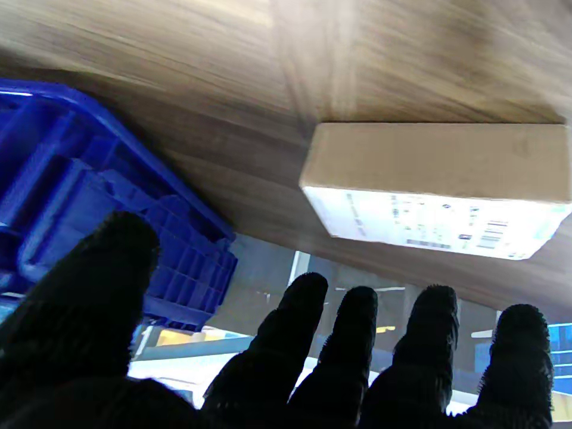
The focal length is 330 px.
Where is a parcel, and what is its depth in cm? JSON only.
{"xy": [436, 187], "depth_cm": 16.0}
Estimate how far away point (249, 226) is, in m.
0.448
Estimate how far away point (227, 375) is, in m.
0.100
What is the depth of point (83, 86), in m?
0.226
